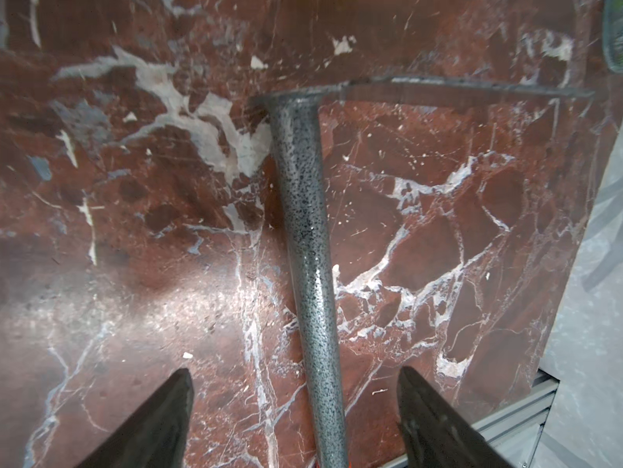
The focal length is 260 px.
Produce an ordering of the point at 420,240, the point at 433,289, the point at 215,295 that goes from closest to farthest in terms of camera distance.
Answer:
the point at 215,295 < the point at 420,240 < the point at 433,289

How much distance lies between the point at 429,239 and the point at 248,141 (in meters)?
0.16

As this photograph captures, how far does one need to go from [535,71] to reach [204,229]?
29.4 centimetres

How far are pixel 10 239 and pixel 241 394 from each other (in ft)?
0.45

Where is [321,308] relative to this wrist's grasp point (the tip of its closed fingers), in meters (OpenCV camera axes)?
(0.011, -0.012, 0.050)

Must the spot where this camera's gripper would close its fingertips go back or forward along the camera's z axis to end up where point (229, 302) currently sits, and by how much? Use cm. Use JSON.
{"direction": "forward", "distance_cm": 4.9}

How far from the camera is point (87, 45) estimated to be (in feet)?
0.30

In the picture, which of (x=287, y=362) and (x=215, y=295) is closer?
(x=215, y=295)

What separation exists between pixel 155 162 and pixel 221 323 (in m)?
0.09

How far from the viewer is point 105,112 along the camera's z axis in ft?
0.33

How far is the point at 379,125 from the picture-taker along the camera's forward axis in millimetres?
167

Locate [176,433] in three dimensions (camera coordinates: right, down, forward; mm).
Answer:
(-44, 60, 82)

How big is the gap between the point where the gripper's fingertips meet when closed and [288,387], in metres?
0.10

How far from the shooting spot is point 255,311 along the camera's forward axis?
0.15m

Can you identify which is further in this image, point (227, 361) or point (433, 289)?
point (433, 289)

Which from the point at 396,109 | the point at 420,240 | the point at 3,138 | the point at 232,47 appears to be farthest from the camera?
the point at 420,240

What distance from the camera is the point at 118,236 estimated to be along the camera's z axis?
11.1cm

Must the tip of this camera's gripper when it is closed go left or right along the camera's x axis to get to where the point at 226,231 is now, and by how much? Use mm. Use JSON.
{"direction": "left", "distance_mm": 39}

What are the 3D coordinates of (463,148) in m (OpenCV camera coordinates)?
(0.117, -0.063, 0.212)

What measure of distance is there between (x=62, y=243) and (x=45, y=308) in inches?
1.09

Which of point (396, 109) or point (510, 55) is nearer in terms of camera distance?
point (396, 109)

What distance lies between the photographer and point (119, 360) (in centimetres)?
12.3

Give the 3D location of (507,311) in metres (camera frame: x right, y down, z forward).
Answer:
(0.222, 0.083, 0.314)

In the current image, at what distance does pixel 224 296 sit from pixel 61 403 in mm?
84

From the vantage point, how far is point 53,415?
0.11 metres

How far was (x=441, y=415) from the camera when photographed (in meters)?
0.07

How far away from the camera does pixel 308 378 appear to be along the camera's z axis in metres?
0.17
